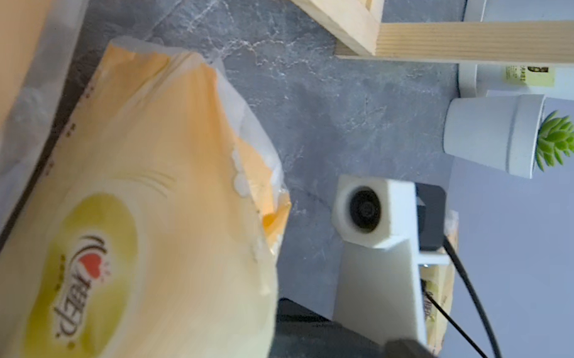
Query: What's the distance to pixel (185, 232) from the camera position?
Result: It's about 8.7 centimetres away.
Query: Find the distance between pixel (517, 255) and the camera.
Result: Looks like 69.8 centimetres.
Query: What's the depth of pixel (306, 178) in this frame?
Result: Maybe 27.7 centimetres.
